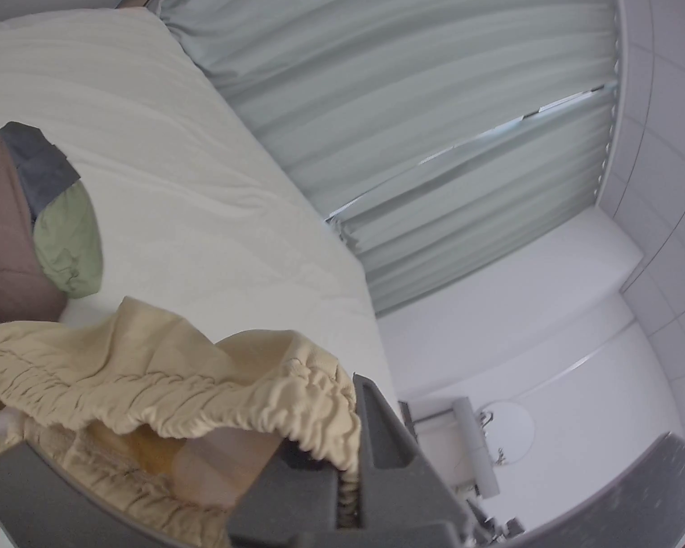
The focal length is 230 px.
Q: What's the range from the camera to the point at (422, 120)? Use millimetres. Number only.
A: 1008
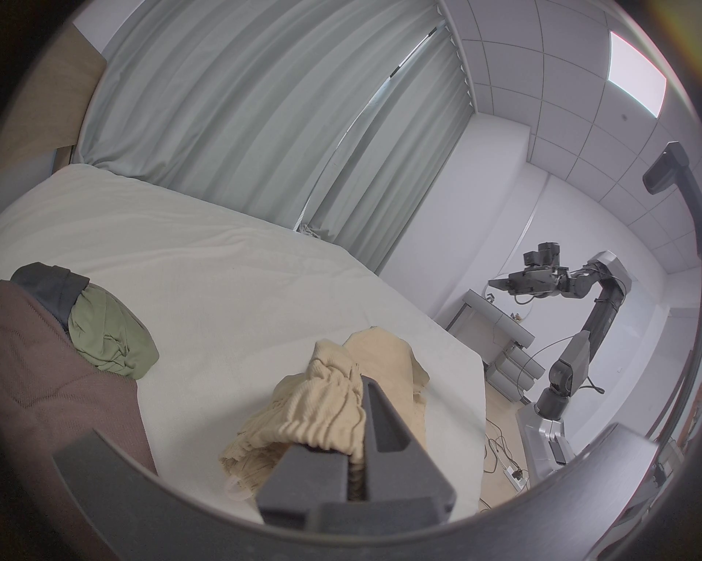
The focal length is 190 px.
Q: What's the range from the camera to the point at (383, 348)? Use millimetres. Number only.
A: 361
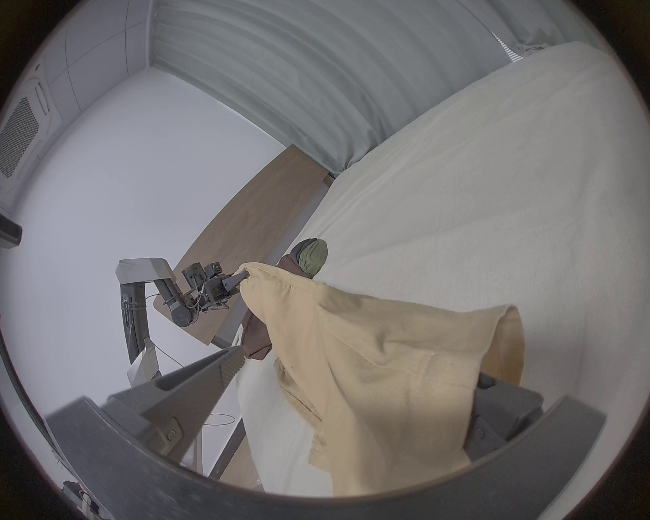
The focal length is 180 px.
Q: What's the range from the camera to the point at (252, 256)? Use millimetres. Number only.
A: 1000
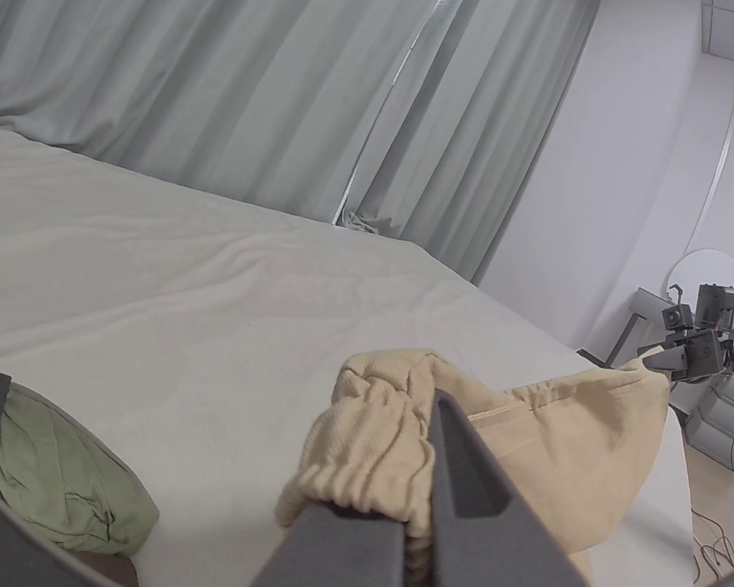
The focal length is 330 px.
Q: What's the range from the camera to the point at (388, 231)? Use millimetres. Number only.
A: 1599
